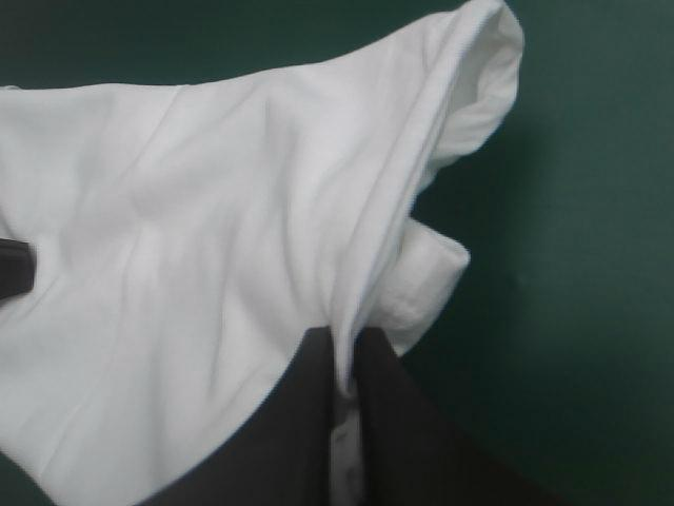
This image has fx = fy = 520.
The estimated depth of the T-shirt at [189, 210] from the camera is 22.2 centimeters.
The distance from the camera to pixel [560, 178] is 17.3 centimeters.
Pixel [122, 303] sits 23.2 centimeters from the camera.
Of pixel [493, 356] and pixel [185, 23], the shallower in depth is pixel [493, 356].
